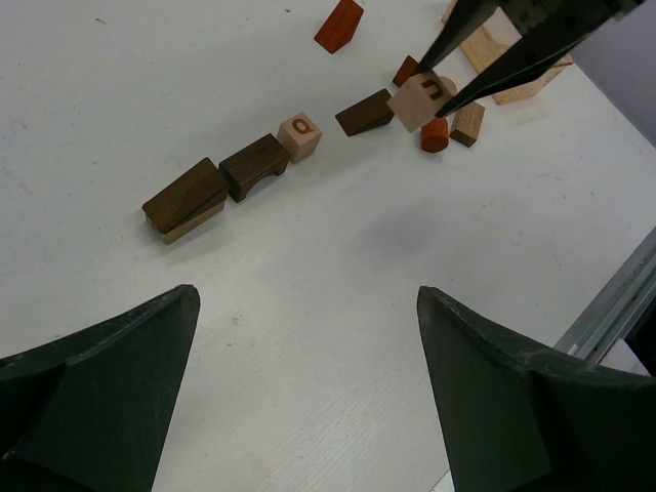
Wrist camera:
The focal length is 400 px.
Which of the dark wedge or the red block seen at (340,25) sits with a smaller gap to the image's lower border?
The dark wedge.
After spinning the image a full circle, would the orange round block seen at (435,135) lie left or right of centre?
Right.
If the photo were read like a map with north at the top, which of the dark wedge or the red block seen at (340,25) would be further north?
The red block.
